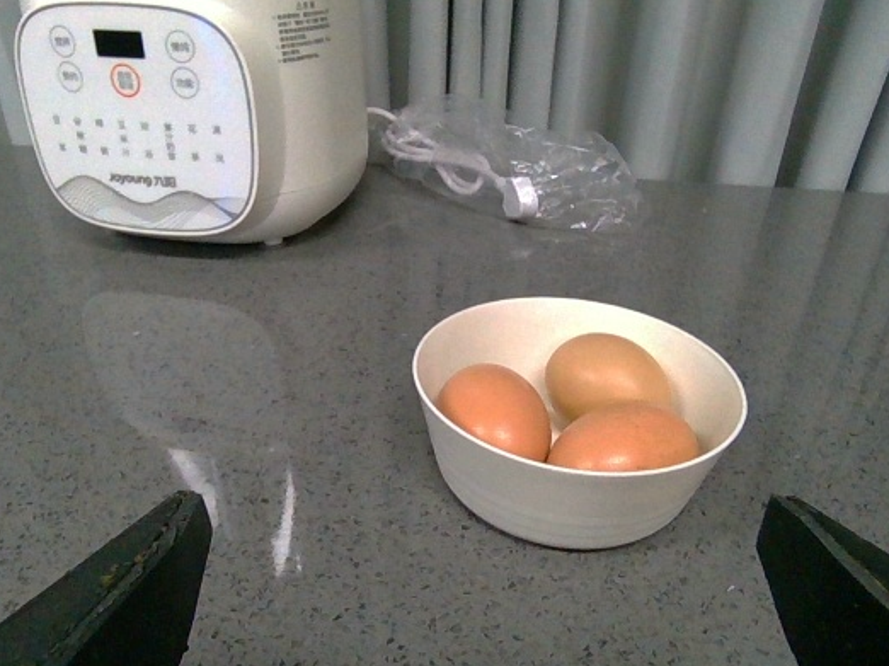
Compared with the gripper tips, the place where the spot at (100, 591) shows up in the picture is lower.
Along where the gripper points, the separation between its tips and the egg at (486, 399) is 12.8 centimeters.
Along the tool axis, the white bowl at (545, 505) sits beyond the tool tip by 8.8 centimeters.
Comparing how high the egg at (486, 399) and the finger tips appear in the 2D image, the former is higher.
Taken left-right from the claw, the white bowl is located 3.3 centimeters to the right.
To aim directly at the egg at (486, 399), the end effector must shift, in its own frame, down.
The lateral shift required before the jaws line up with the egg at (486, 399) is 1.6 centimeters to the right.
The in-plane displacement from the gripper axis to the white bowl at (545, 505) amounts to 3.3 centimeters to the right and 7.7 centimeters down.
